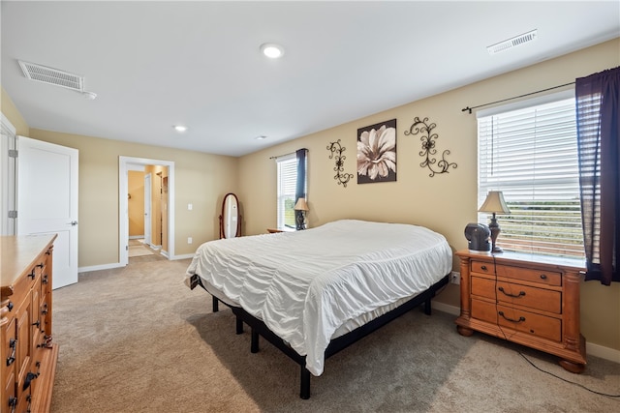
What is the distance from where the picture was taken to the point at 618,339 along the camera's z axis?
188 centimetres

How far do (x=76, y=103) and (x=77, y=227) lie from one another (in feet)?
6.50

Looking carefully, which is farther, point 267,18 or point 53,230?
point 53,230

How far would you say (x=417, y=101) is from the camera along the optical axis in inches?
117

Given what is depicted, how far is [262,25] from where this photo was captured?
1.72m

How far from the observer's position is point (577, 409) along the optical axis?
144 cm

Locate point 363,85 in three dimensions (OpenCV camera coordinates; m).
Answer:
(0.55, -1.23, 2.59)

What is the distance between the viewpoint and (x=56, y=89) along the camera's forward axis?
2.61 metres

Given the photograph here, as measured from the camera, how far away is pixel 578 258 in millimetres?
2041

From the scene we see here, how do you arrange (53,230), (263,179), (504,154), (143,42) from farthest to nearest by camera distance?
(263,179), (53,230), (504,154), (143,42)

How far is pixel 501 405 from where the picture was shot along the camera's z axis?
4.79ft

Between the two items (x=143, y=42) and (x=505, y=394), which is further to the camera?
(x=143, y=42)

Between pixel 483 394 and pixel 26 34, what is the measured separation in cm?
383

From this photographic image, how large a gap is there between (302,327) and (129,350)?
1.59 meters

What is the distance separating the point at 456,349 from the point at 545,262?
3.07ft

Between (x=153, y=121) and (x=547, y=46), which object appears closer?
(x=547, y=46)

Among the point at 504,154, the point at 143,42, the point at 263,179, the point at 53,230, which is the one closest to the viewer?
the point at 143,42

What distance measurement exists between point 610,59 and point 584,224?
125cm

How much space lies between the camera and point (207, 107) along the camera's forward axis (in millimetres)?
3137

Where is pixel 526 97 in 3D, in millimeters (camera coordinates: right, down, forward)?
(1918, -970, 2260)

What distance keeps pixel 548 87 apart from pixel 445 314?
2.29 m

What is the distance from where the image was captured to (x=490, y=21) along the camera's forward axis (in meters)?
1.70

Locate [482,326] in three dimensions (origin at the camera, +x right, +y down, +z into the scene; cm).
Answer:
(144, 100, 213)
